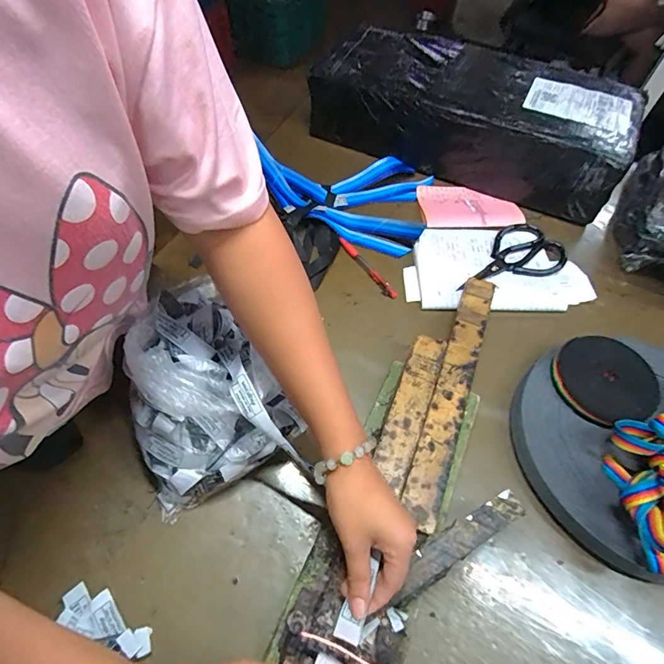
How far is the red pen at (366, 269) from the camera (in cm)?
61.0
